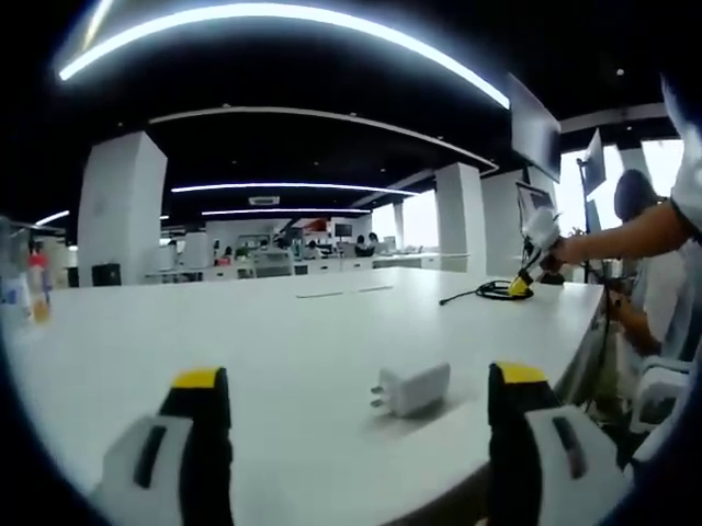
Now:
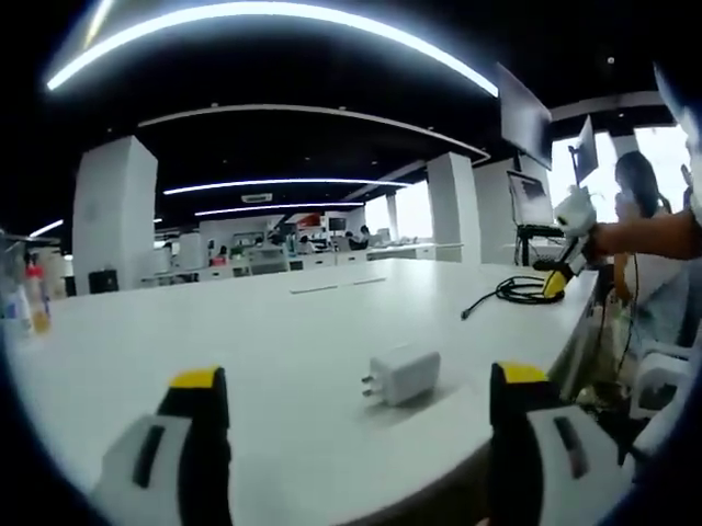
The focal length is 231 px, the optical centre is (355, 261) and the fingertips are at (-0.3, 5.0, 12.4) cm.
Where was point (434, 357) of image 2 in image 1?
[445, 368]
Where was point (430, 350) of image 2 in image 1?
[440, 360]
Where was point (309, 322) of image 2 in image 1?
[315, 328]
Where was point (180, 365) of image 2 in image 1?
[182, 364]
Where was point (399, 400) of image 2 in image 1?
[407, 411]
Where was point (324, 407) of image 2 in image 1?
[329, 415]
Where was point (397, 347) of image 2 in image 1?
[408, 358]
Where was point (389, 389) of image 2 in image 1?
[398, 400]
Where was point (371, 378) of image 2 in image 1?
[380, 388]
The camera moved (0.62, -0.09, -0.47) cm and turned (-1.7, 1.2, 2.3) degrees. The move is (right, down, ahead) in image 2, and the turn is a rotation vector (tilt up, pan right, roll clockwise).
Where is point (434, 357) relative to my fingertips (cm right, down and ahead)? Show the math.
Match in image 1: (445, 368)
Lens distortion: too large to triangulate
Estimated depth ≈ 15.9 cm
Right of the camera ≈ 6.1 cm
Down from the camera ≈ 7.4 cm
Offset = (right, down, depth) - fingertips = (6.1, 7.4, 15.9) - (-0.3, 5.0, 12.4) = (6.4, 2.4, 3.5) cm
Would the fingertips close on that exact spot? no
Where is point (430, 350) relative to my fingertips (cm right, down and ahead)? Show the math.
Match in image 1: (440, 360)
Lens distortion: too large to triangulate
Estimated depth ≈ 16.5 cm
Right of the camera ≈ 5.9 cm
Down from the camera ≈ 6.9 cm
Offset = (right, down, depth) - fingertips = (5.9, 6.9, 16.5) - (-0.3, 5.0, 12.4) = (6.2, 1.9, 4.1) cm
Would the fingertips close on that exact spot? no
